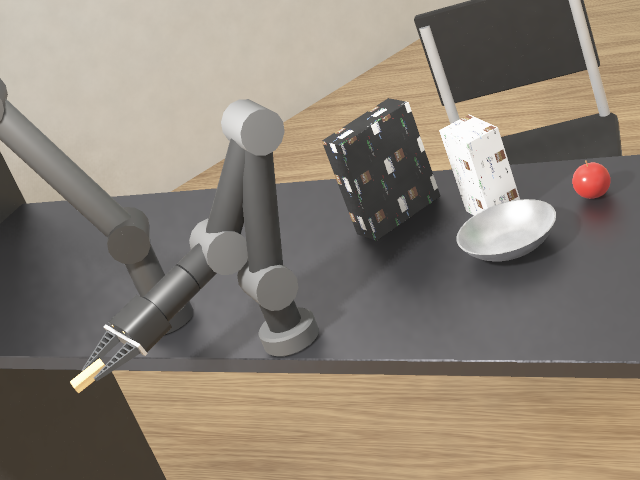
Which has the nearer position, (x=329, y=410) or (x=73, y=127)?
(x=329, y=410)

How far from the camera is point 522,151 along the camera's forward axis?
3398 millimetres

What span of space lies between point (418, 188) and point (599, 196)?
336 millimetres

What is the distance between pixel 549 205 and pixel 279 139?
1.552ft

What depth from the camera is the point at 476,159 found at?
2164 mm

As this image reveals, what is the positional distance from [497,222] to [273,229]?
15.92 inches

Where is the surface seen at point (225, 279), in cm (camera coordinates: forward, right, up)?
(239.0, -17.1, -7.2)

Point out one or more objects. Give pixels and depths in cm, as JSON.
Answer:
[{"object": "block", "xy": [87, 376], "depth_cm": 197.4}, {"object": "box", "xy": [479, 164], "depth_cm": 216.9}]

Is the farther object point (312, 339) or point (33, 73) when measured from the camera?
point (33, 73)

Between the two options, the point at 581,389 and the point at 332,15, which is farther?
the point at 332,15

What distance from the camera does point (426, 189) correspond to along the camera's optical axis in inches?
92.93

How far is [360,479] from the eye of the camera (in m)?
3.221

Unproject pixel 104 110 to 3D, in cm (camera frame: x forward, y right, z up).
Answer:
(496.0, -81.1, 48.7)

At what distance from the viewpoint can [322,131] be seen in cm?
519.2

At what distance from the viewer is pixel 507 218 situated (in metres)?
2.191

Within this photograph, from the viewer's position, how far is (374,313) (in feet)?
6.925

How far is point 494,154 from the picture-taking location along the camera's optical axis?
217.5 cm

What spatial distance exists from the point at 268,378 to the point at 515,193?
1.685m
